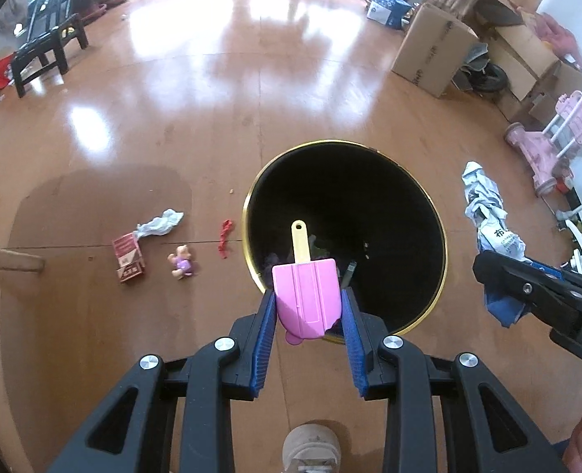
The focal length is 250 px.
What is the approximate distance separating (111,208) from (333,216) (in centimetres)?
49.1

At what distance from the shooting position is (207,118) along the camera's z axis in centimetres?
61.9

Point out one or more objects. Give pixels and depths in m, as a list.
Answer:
- black bin (387, 196): 0.346 m
- red-and-white carton (128, 257): 0.430 m
- red scrap (223, 234): 0.495 m
- pink toy popsicle (307, 300): 0.117 m
- white crumpled paper (160, 223): 0.465 m

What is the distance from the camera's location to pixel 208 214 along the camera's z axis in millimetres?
509

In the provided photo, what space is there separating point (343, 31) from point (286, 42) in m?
0.470

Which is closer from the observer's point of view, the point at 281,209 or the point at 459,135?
the point at 281,209

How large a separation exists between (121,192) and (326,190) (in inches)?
18.72

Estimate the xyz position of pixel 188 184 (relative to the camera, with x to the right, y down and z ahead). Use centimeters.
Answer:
(-23.2, -11.5, 53.0)

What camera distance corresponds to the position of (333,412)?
0.388m

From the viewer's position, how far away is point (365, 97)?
0.771 metres

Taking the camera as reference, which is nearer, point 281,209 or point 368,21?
point 281,209

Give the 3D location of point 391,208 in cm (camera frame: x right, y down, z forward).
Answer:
(14.8, -4.2, 35.2)

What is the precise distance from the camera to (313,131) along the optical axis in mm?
652

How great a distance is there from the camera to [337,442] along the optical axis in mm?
339

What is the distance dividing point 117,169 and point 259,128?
0.394 m

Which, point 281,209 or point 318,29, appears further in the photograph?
point 318,29

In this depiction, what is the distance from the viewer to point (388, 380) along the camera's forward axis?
0.211 feet

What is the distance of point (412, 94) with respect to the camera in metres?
0.860
